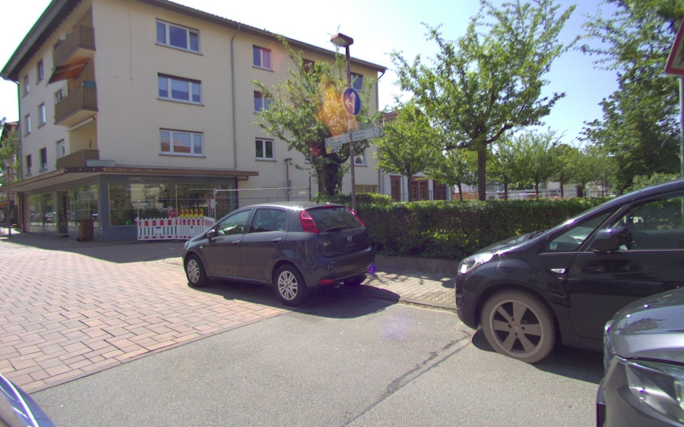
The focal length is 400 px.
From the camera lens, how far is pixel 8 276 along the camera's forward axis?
9.01 meters

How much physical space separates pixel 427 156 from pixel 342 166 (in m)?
6.88

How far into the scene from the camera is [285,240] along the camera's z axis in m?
5.74

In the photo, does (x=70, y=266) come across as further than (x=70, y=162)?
No

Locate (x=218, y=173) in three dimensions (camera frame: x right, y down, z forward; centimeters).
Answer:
(-664, -209, 2123)

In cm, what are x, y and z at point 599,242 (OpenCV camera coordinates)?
(207, 23, 323)

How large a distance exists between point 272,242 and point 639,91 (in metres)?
6.45

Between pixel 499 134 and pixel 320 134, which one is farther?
pixel 320 134

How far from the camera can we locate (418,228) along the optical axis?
7.76 m

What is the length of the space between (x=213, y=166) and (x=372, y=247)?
18395 millimetres

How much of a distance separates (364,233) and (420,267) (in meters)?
1.90

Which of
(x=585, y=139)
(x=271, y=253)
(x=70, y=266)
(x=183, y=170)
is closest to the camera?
(x=271, y=253)

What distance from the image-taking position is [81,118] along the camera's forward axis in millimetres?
19683

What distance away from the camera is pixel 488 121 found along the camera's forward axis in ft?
24.1

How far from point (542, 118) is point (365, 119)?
166 inches

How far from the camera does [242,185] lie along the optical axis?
23.9 meters

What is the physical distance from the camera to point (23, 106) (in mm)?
28896

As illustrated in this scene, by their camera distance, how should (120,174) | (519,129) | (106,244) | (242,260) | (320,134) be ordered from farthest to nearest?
(120,174)
(106,244)
(320,134)
(519,129)
(242,260)

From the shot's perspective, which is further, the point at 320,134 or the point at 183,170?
the point at 183,170

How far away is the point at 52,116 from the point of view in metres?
24.0

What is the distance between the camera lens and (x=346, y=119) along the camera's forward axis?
34.3 ft

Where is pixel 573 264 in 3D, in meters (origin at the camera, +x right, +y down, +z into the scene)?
(1.91, 0.41, 3.31)

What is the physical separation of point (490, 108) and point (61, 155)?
25080 millimetres
